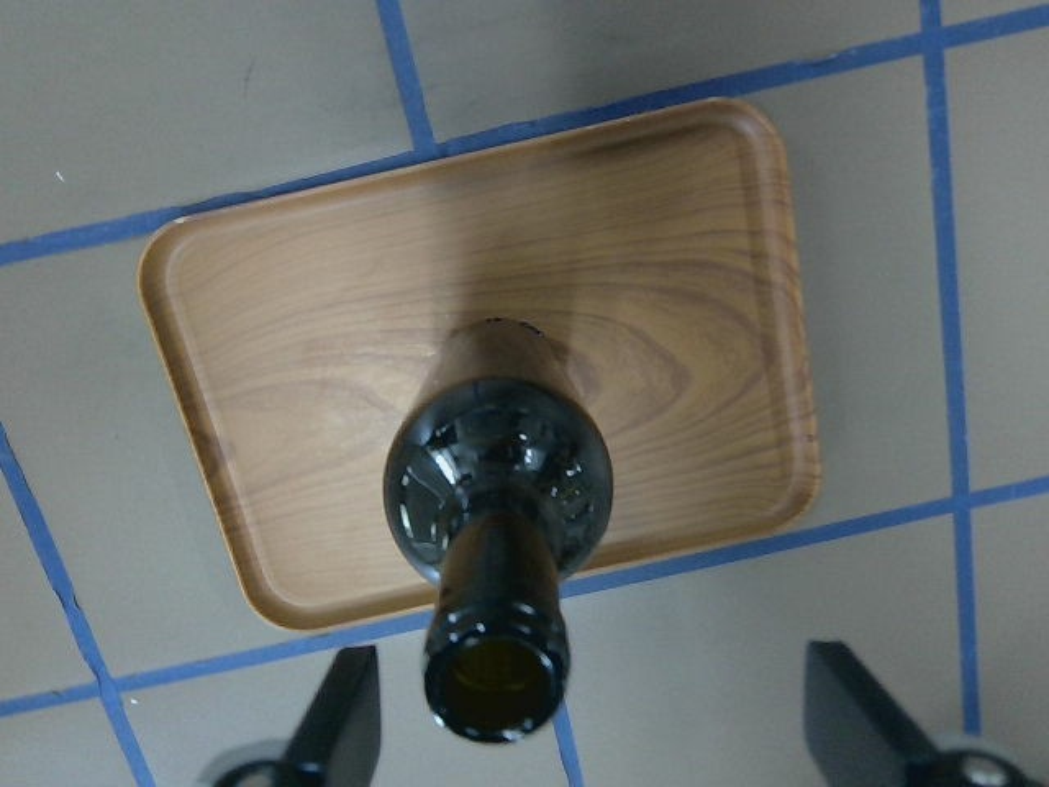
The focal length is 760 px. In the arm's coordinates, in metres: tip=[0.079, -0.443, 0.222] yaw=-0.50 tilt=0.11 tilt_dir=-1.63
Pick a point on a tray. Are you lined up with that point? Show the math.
Tray: at (635, 236)
Going straight down, the gripper lands at: (563, 552)
Error right in the image ≈ 0.051 m
Error up in the image ≈ 0.087 m
Image right, in the arm's axes = (cos(yaw), sin(yaw)) = (cos(-0.50), sin(-0.50)) = (0.878, -0.479)
Image up, in the arm's axes = (-sin(yaw), cos(yaw)) = (0.479, 0.878)
Move = error right * image right + error up * image up = 0.051 * (0.878, -0.479) + 0.087 * (0.479, 0.878) = (0.086, 0.052) m
Target = tip + move = (0.079, -0.443) + (0.086, 0.052) = (0.165, -0.391) m
Distance to move = sqrt(0.086^2 + 0.052^2) = 0.100 m
Lined up (within 0.02 m)? 0.100 >= 0.02, so no
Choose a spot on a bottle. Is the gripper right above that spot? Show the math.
Bottle: at (497, 482)
Going straight down, the gripper lands at: (563, 552)
Error right in the image ≈ -0.018 m
Error up in the image ≈ 0.024 m
Image right, in the arm's axes = (cos(yaw), sin(yaw)) = (cos(-0.50), sin(-0.50)) = (0.878, -0.479)
Image up, in the arm's axes = (-sin(yaw), cos(yaw)) = (0.479, 0.878)
Move = error right * image right + error up * image up = -0.018 * (0.878, -0.479) + 0.024 * (0.479, 0.878) = (-0.004, 0.030) m
Target = tip + move = (0.079, -0.443) + (-0.004, 0.030) = (0.075, -0.413) m
Distance to move = sqrt((-0.004)^2 + 0.030^2) = 0.030 m
Lined up (within 0.02 m)? 0.030 >= 0.02, so no
